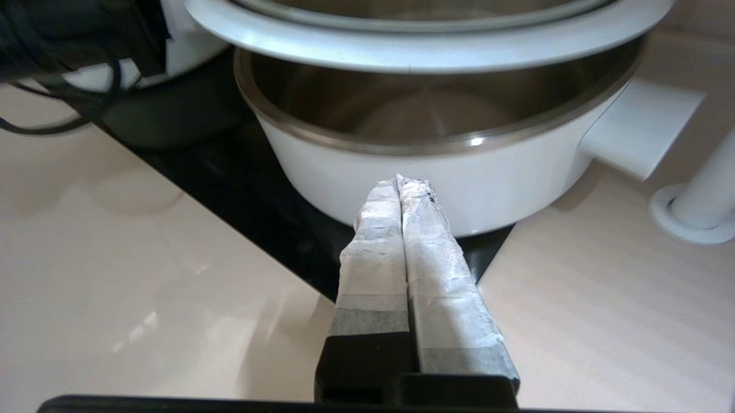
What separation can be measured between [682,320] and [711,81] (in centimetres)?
27.6

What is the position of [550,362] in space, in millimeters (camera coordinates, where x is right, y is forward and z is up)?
(118, 239, -101)

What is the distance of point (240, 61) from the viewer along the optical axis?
0.969ft

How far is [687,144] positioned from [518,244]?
7.57 inches

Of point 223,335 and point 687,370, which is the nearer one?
point 687,370

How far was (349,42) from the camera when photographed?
17.8cm

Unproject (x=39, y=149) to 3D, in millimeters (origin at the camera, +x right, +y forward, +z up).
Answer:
(-429, 476, 77)

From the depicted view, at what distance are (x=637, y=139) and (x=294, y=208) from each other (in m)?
0.269

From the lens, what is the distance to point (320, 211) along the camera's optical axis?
0.345 metres

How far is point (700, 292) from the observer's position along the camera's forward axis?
10.03 inches

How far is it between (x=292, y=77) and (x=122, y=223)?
0.741 feet

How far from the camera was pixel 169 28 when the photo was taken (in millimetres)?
283

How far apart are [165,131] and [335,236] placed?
0.939ft

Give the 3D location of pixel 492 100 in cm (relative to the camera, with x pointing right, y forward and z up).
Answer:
(12.4, 37.1, 10.8)

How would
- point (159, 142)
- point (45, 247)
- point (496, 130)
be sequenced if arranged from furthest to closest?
1. point (159, 142)
2. point (45, 247)
3. point (496, 130)

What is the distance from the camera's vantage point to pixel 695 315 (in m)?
0.246

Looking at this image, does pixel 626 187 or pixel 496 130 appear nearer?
pixel 496 130

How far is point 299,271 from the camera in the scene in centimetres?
30.8

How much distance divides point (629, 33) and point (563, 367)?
19.8cm

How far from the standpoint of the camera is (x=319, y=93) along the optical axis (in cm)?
38.2

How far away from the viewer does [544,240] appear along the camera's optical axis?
296mm

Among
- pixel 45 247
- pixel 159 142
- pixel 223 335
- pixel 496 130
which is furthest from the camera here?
pixel 159 142
